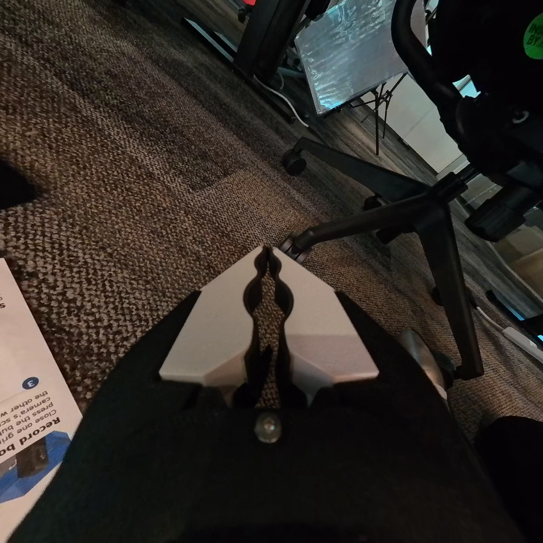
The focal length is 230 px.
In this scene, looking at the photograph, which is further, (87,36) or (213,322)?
(87,36)

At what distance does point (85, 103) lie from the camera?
372 mm

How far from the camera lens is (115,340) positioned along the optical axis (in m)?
0.220

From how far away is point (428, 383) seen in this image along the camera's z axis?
6.3cm

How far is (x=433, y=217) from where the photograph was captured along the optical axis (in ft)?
1.558

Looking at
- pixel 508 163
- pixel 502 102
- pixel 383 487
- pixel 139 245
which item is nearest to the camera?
pixel 383 487

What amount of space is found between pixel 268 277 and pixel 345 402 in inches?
12.84

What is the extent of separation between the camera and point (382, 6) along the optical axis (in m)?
0.837

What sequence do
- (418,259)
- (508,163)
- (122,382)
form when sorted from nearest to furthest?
(122,382)
(508,163)
(418,259)

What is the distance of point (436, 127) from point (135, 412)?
5.993 metres

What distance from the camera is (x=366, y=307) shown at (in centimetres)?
49.9

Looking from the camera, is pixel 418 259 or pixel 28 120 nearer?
pixel 28 120

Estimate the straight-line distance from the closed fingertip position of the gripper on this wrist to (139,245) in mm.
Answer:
215

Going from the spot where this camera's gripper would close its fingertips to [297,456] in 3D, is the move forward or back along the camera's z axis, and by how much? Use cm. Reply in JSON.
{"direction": "back", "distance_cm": 10.6}

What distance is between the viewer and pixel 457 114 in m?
0.397

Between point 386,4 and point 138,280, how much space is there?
1.275 m

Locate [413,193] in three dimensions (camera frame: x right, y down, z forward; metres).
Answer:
(0.317, -0.175, 0.510)

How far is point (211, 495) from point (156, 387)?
3.0cm

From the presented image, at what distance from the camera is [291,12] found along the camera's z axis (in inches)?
35.85

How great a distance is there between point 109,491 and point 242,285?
0.226 ft

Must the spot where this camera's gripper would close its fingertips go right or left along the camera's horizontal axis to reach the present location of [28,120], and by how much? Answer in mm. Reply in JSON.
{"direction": "left", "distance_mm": 318}

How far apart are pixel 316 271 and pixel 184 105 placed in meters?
0.508

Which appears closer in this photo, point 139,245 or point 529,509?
point 139,245

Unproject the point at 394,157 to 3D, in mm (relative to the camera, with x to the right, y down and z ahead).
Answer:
(1306, -1210, 2428)

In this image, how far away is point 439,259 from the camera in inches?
18.46

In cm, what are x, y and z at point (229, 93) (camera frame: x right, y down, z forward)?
(-14.3, -60.3, 77.1)

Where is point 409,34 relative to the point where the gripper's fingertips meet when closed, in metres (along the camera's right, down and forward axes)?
(0.259, -0.430, 0.276)
